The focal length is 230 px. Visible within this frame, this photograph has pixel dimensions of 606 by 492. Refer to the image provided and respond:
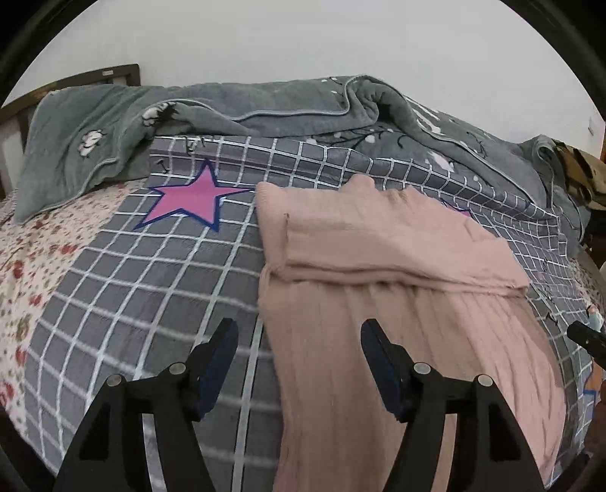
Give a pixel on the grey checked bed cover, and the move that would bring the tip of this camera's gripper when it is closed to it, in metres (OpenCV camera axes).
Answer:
(133, 288), offset (-0.157, -0.011, 0.048)

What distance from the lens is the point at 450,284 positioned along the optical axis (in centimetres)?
21.2

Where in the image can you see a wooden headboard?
(121,74)

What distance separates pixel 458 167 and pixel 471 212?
99 mm

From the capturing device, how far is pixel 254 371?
14.4 centimetres

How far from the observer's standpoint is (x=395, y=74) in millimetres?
533

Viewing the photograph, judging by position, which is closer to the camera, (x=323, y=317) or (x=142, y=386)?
(x=142, y=386)

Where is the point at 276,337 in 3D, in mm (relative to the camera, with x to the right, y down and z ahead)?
(-17, 53, 160)

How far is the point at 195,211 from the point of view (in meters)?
0.272

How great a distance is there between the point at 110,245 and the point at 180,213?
10.3 centimetres

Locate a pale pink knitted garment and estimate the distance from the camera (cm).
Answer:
[379,235], 24.8 cm

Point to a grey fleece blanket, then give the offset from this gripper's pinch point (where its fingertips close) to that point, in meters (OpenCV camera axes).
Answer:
[265, 110], offset (-0.061, -0.310, 0.221)

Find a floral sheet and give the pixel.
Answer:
(34, 257)

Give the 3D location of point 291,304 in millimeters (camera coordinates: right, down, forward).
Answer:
(-6, 32, 181)

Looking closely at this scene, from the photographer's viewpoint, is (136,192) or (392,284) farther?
(136,192)

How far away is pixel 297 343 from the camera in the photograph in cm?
15.7

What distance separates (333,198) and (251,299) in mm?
199

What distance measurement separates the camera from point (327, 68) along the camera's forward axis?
22.08 inches

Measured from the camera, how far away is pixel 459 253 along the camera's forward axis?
252 mm

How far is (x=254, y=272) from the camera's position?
0.213m

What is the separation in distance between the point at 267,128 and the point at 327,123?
4.32 inches

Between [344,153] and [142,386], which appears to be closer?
[142,386]
